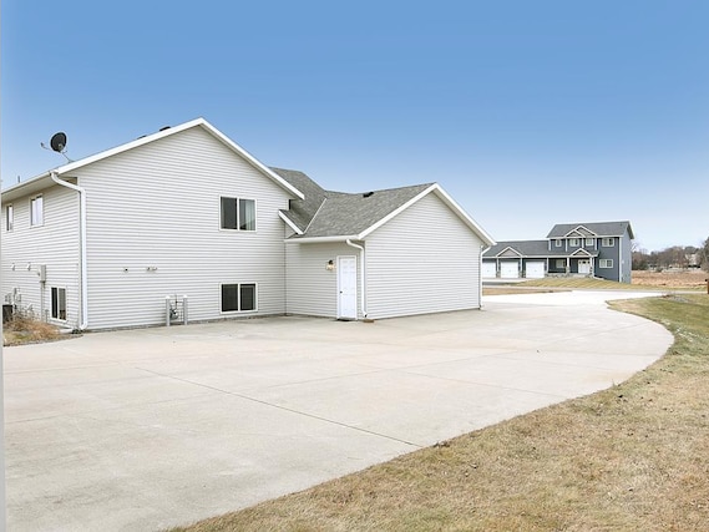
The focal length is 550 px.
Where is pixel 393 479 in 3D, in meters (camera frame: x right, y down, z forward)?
(0.31, 1.69, 4.34)

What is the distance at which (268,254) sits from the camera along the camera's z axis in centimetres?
1953

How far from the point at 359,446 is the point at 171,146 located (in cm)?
1400

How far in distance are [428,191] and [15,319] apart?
13496 mm

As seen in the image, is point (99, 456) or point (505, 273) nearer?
point (99, 456)

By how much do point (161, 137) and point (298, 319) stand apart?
283 inches

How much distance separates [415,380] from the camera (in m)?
8.36

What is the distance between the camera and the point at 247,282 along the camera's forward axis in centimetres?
1888

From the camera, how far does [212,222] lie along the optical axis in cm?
1792

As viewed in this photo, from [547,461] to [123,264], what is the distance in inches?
552

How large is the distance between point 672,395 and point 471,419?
292 centimetres

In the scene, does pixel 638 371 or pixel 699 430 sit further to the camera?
pixel 638 371

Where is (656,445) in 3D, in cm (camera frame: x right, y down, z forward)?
(280, 167, 508)

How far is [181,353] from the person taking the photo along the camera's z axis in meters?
11.3

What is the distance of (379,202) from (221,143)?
577 cm

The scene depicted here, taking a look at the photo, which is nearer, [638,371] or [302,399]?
[302,399]

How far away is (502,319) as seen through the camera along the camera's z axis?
18207 mm

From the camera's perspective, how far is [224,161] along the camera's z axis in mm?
18228

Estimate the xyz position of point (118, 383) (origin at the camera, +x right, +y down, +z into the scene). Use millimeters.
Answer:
(-3553, 1767, 8302)

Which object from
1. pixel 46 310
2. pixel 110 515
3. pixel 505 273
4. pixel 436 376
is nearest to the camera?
pixel 110 515

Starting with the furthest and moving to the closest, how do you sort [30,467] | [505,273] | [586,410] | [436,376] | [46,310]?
1. [505,273]
2. [46,310]
3. [436,376]
4. [586,410]
5. [30,467]

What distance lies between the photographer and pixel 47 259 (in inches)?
669

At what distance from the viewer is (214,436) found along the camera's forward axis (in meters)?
5.58
